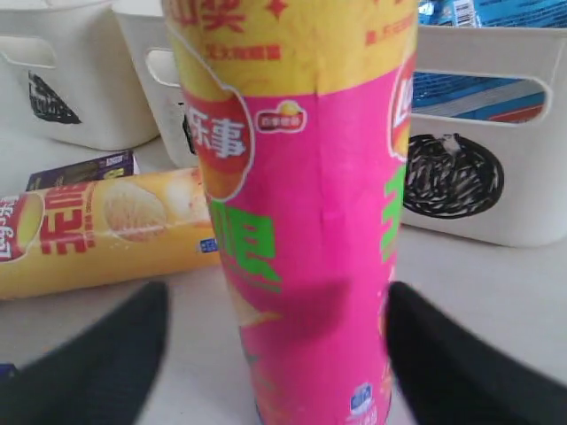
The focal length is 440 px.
(1) How far forward until the jaws are level with the yellow tube?
Solution: 13.7cm.
(2) Left of the end effector or right of it, where's the yellow tube?
Solution: Left.
